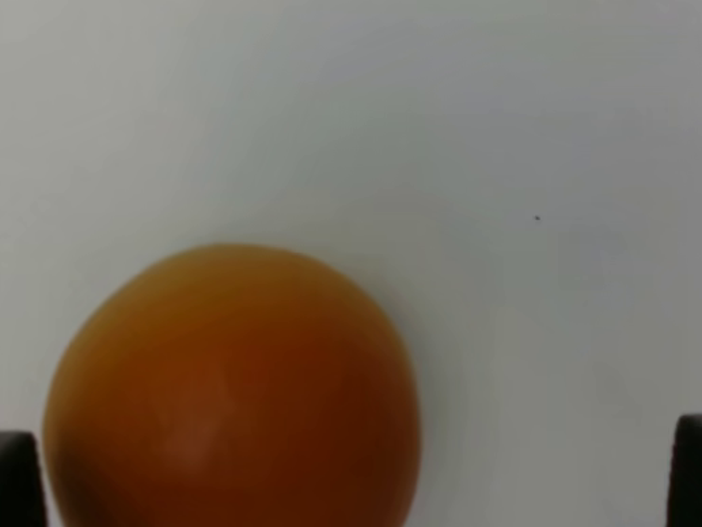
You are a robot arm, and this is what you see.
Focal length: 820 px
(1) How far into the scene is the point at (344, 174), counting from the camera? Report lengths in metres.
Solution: 0.165 m
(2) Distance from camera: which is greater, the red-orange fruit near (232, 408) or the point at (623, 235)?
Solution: the point at (623, 235)
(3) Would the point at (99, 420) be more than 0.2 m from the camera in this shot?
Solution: no
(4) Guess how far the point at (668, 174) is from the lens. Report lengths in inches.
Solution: 6.8 in
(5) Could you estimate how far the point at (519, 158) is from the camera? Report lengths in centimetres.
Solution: 16.9 cm
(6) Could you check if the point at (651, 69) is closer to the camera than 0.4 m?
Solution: yes
